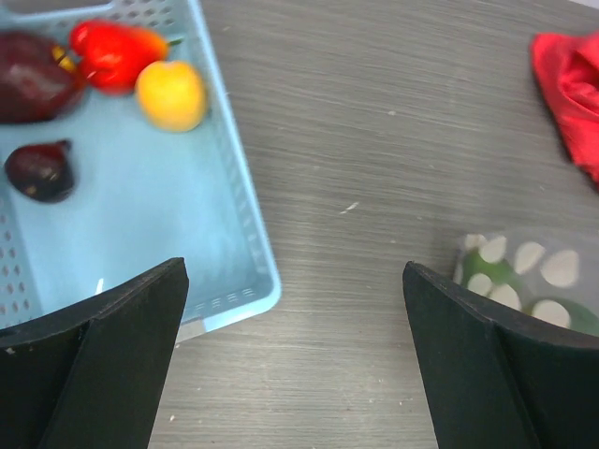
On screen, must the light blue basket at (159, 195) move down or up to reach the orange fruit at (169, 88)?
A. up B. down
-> A
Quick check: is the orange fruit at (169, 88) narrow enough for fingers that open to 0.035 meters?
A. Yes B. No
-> B
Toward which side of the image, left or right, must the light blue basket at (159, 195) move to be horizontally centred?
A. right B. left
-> A
